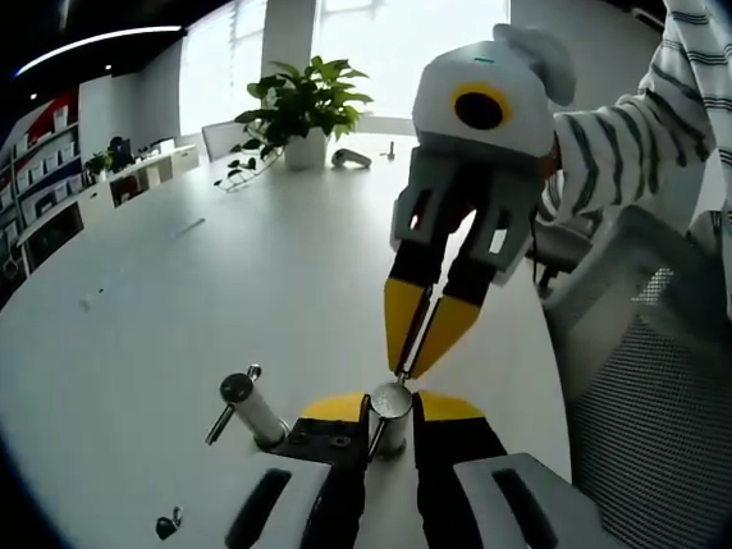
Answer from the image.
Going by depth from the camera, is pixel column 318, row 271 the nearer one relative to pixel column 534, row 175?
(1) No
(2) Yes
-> (1) No
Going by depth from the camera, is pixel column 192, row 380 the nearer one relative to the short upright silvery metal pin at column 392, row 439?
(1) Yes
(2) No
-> (2) No
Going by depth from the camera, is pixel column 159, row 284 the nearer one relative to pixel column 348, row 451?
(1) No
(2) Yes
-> (1) No
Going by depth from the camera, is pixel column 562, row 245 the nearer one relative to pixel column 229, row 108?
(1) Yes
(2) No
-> (1) Yes
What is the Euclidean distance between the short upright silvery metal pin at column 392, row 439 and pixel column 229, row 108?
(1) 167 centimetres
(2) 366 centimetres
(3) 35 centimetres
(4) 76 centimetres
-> (2) 366 centimetres
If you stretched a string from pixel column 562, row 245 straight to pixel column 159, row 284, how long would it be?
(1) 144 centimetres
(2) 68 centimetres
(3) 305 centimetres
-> (1) 144 centimetres
